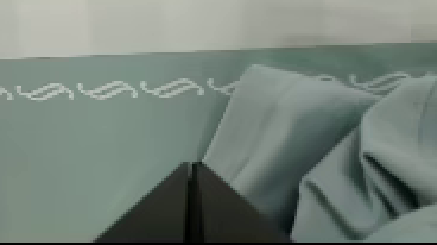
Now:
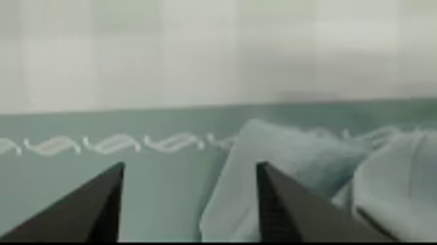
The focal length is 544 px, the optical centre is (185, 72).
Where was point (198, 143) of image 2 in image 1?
[197, 89]
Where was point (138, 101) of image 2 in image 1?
[135, 45]
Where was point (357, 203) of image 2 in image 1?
[364, 149]
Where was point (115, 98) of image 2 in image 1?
[110, 42]
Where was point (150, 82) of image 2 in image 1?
[147, 25]
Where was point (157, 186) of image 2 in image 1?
[155, 133]
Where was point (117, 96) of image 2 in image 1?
[113, 40]
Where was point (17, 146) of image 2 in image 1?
[9, 92]
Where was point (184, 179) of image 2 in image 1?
[182, 126]
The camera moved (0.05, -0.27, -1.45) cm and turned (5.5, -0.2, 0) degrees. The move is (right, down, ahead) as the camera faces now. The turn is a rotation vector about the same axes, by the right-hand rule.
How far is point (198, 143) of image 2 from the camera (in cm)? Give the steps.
Same point in image 1: (197, 89)
Lens distortion: small
Without the rotation = (197, 89) rotated by (-5.5, 0.2, 0) degrees = (199, 142)
Parallax in x = 199 − 198 = 1 px, too small to triangulate
Depth ≈ 30.1 cm
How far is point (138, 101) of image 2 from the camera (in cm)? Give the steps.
Same point in image 1: (135, 45)
Lens distortion: small
Without the rotation = (135, 45) rotated by (-5.5, 0.2, 0) degrees = (137, 97)
Parallax in y = 97 − 101 = -4 px, too small to triangulate
Depth ≈ 30.3 cm
